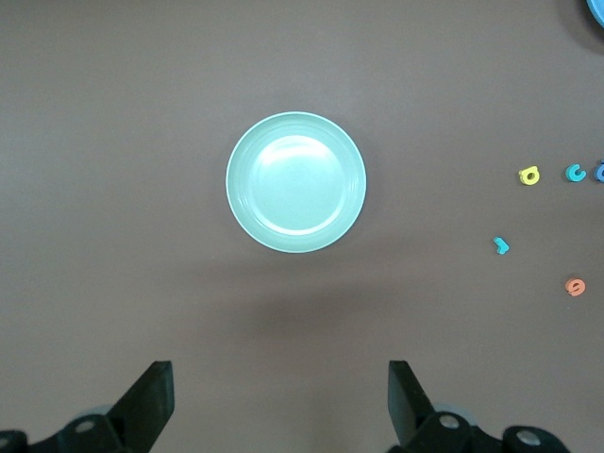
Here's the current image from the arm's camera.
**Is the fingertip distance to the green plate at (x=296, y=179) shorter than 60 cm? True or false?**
True

